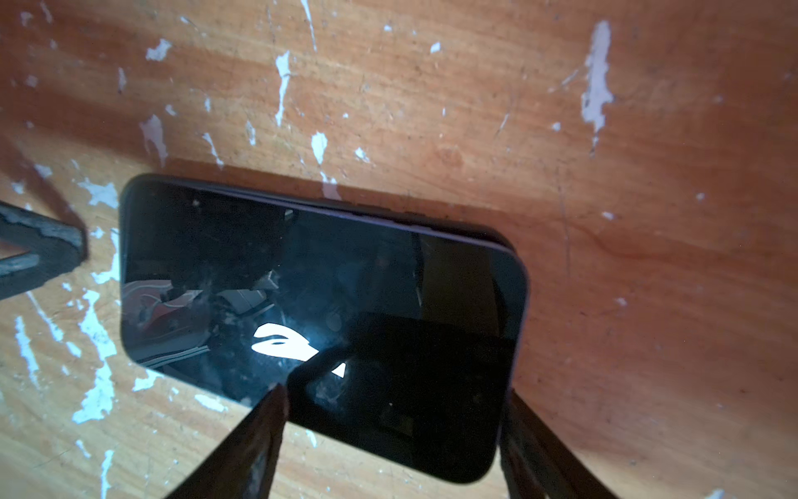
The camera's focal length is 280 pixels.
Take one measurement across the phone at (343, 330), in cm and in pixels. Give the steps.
Physical size ≈ 15.3 cm
Opposite edges: (121, 289), (513, 363)
Apparent size = √((513 − 121)² + (363 − 289)²) = 399 px
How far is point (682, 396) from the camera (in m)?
0.093
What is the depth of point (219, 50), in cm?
10.3
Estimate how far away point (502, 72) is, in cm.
8.8
